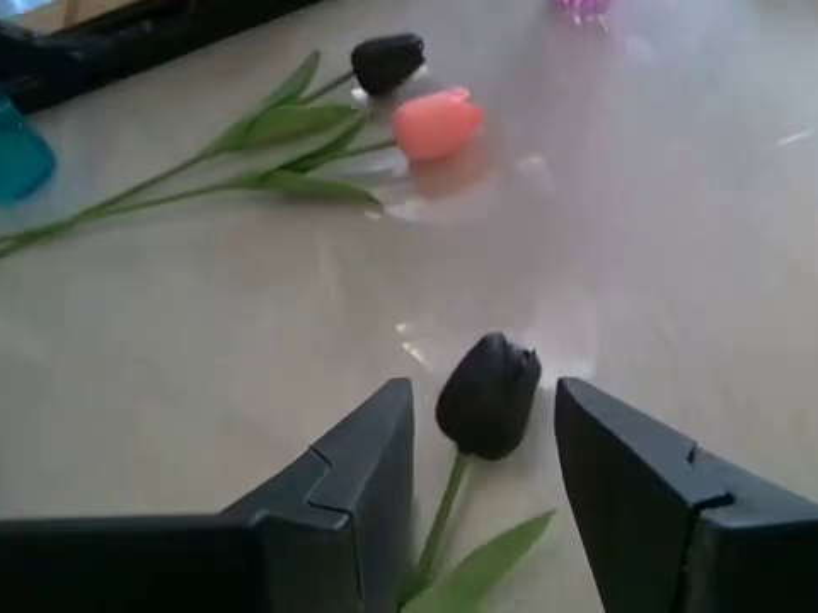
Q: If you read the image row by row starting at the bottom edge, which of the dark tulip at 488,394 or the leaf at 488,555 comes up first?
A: The leaf
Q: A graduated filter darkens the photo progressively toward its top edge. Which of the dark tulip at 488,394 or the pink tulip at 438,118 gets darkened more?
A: The pink tulip
